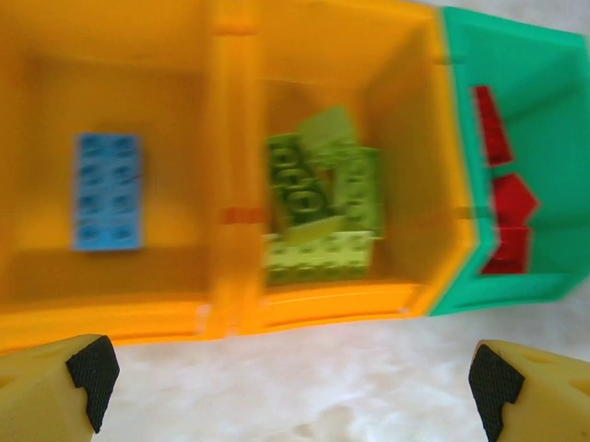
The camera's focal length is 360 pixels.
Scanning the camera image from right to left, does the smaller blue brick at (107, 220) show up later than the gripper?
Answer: yes
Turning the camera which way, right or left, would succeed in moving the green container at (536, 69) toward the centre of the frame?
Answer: right
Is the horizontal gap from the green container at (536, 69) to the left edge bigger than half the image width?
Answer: yes
